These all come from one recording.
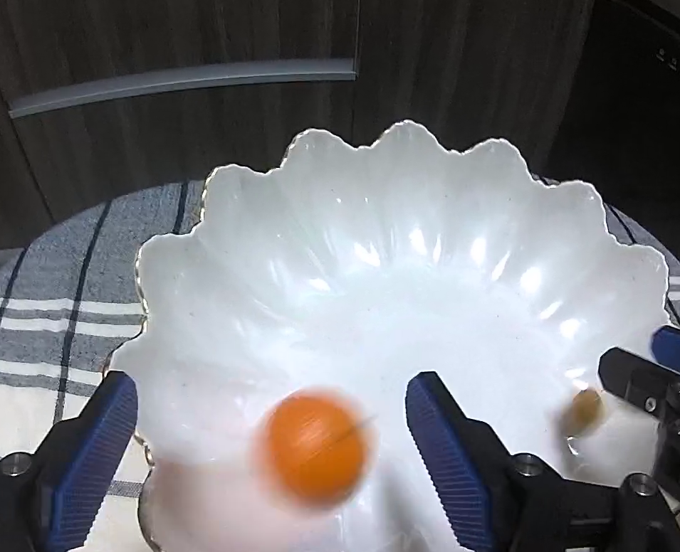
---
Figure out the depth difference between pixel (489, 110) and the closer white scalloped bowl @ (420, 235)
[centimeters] 45.3
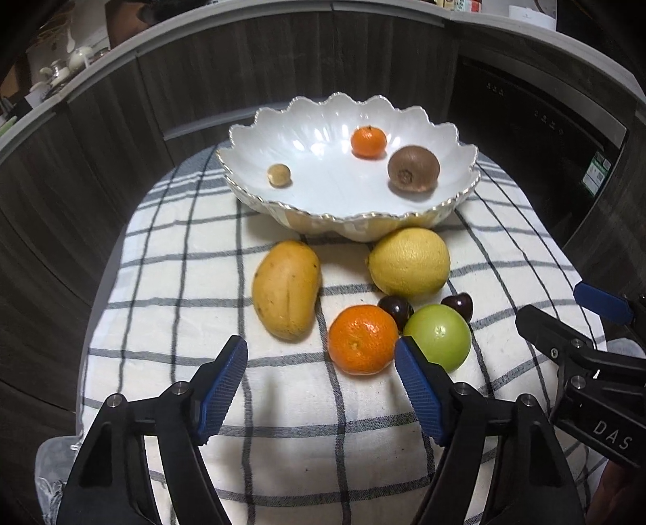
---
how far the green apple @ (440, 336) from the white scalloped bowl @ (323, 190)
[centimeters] 19.8
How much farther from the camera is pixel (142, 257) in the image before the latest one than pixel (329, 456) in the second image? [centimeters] 5.1
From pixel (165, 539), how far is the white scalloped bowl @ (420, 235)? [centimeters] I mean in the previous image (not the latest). 21.8
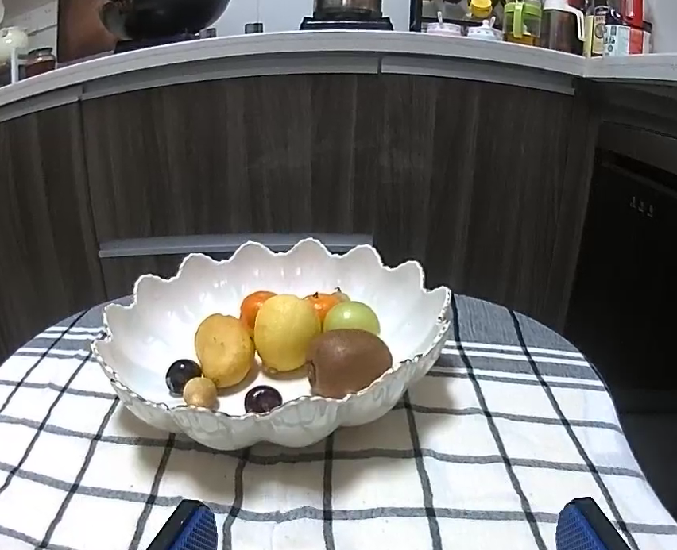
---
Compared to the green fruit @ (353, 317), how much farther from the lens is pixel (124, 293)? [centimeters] 61.2
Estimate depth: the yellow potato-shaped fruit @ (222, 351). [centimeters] 37.3
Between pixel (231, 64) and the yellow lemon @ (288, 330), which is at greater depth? pixel (231, 64)
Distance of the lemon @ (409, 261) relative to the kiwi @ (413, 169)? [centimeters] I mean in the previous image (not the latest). 12.0
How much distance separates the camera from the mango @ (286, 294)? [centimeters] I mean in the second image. 16.6
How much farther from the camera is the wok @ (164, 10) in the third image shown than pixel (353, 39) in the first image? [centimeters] 35.3
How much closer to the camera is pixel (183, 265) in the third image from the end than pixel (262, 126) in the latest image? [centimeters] 66.8
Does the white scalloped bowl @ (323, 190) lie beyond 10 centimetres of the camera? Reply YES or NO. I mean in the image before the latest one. YES.
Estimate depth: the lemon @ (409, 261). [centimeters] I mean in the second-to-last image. 15.8
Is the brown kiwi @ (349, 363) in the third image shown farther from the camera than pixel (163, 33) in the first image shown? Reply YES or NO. NO.
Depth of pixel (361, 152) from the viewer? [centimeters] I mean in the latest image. 87.3
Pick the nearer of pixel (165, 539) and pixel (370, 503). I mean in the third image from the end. pixel (165, 539)
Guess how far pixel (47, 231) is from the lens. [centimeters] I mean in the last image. 95.6
